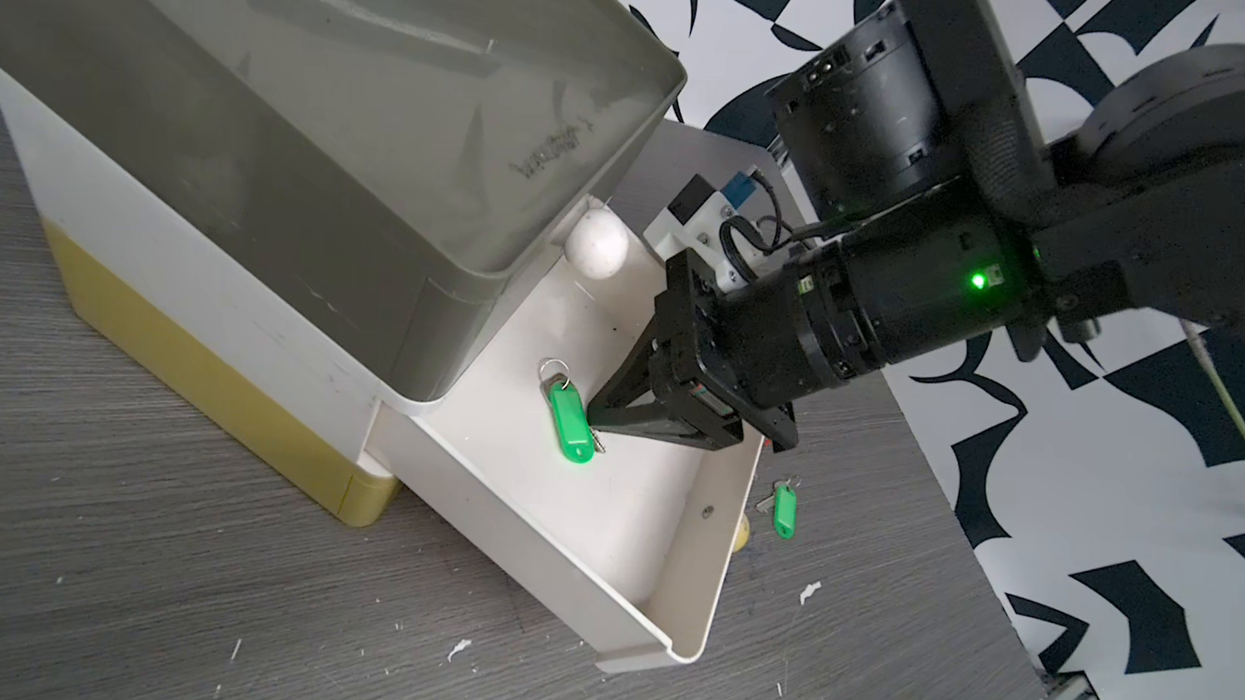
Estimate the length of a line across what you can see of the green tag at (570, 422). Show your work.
Real size: about 4.6 cm
Endpoints: (559, 380), (582, 462)
Size in the image = sqrt((582 - 559)^2 + (462 - 380)^2) = 85 px
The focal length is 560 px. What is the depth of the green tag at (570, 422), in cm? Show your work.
Depth = focal length * real size / size in the image = 560 * 4.6 / 85 = 30.3 cm
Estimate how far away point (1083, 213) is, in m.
0.169
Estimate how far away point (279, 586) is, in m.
0.292
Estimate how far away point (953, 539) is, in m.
0.616
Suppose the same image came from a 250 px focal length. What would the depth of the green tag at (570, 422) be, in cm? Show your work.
Depth = focal length * real size / size in the image = 250 * 4.6 / 85 = 13.5 cm
